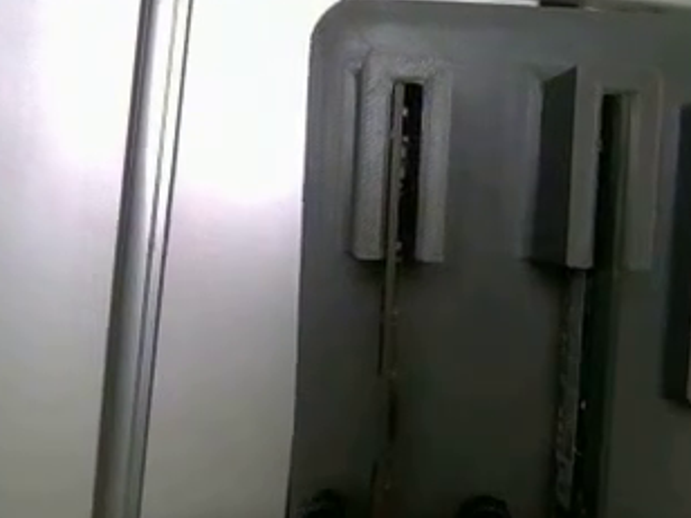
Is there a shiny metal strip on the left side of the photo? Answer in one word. Yes
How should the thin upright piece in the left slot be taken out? Grip its edges, pull gently straight out
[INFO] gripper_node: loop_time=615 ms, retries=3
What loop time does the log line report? The log line reports a loop time of 615 ms.
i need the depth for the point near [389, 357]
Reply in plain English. The camera is 16.8 centimetres from the point near [389, 357].
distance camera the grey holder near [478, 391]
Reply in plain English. The grey holder near [478, 391] sits about 17.2 centimetres away.
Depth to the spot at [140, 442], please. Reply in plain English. About 18.2 centimetres from the camera.
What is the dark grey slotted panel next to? A pale surface with a metal strip
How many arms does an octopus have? An octopus has eight arms.
